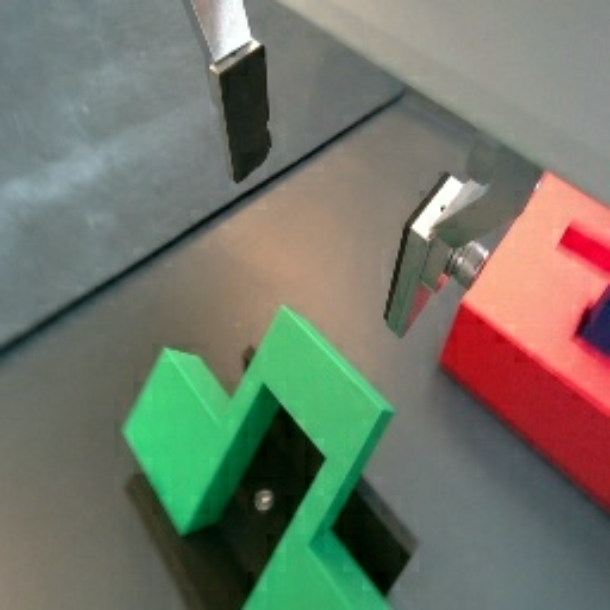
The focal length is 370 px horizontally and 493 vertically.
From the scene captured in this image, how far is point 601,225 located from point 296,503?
0.971 ft

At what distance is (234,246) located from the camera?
1.131ft

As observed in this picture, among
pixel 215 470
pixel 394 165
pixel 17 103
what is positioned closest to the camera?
pixel 215 470

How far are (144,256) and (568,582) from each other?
0.34 m

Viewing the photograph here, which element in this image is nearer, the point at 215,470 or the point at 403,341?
the point at 215,470

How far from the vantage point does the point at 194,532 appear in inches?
7.56

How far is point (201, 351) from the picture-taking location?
0.28m

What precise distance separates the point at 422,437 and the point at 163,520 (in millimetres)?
168

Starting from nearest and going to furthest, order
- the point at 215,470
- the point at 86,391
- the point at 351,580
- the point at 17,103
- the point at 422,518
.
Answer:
1. the point at 351,580
2. the point at 215,470
3. the point at 422,518
4. the point at 86,391
5. the point at 17,103

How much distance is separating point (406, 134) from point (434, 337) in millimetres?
254

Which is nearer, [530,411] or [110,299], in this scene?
[530,411]

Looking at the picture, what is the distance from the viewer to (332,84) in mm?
454

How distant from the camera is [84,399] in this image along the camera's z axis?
10.02 inches

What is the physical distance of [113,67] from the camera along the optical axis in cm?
32.3

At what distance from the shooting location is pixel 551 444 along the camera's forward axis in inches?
9.45

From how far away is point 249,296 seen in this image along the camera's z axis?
31.3 cm

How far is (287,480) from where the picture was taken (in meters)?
0.23

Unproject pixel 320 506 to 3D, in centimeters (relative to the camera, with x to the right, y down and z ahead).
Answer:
(0.9, 6.4, 15.8)

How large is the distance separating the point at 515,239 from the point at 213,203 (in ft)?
0.86

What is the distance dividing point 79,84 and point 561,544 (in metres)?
0.43

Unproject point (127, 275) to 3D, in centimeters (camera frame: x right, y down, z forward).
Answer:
(-14.7, -1.9, 31.8)

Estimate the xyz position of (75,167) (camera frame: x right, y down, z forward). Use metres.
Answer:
(-0.181, -0.083, 0.299)
